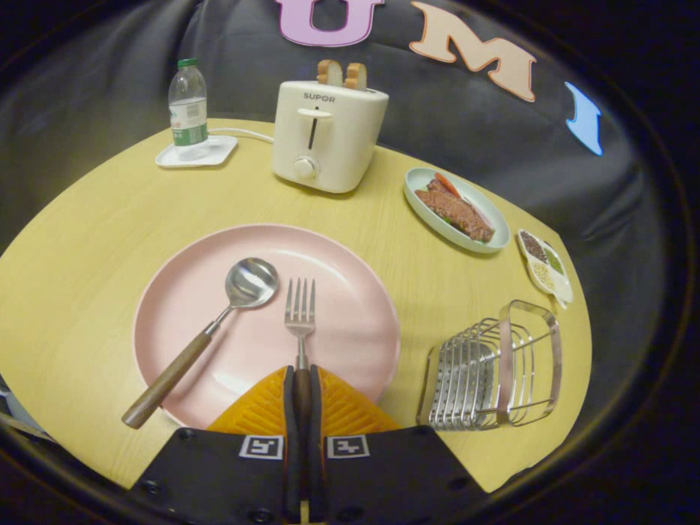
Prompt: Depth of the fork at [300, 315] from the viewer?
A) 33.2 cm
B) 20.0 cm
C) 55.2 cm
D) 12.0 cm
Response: B

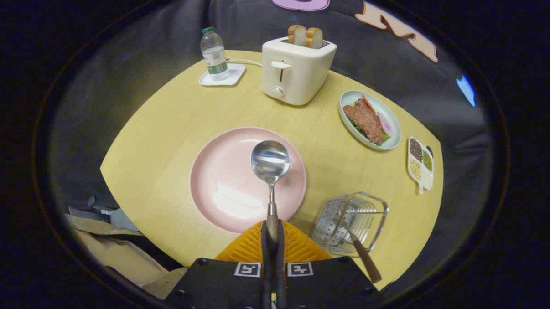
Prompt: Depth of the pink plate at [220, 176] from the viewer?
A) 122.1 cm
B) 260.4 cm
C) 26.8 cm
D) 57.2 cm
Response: C

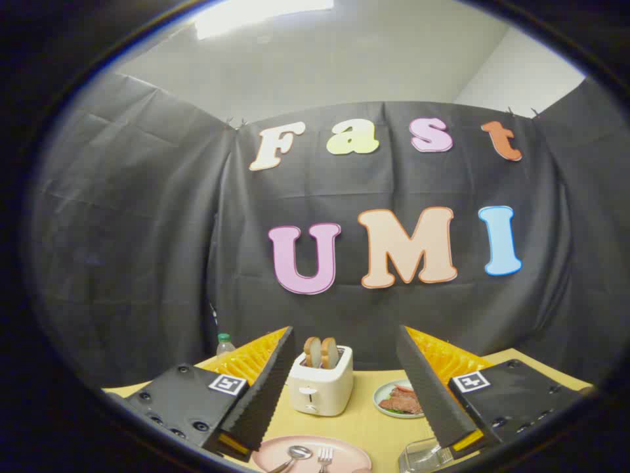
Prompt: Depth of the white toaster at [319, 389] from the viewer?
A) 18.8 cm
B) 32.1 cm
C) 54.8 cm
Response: B

